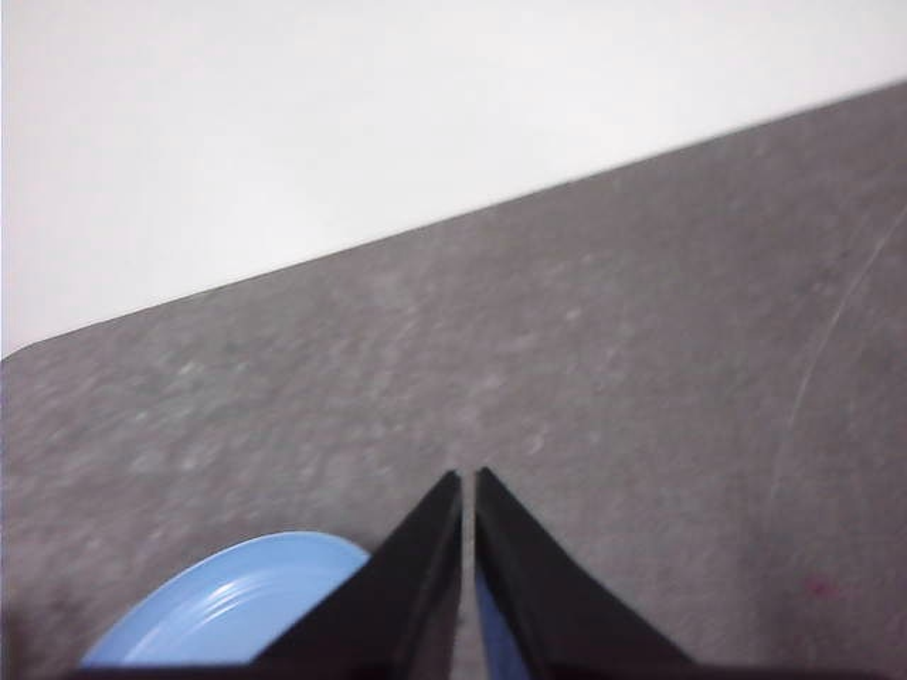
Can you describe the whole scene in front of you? I see a mottled grey-brown surface with a plain white area beyond its slanted edge. A light blue plate is at the lower left, partly hidden by my dark gripper fingers, and a darker blue object shows behind the fingers. There is also a small pinkish-red spot at the lower right.
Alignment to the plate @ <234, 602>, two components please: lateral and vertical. Left by 12.9 cm, down by 19.5 cm.
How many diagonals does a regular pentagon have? A regular pentagon has five diagonals.
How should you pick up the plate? Grip it gently by the rim, keeping it level.
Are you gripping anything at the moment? Nothing appears to be held.
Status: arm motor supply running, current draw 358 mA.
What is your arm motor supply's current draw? The current draw is 358 mA.
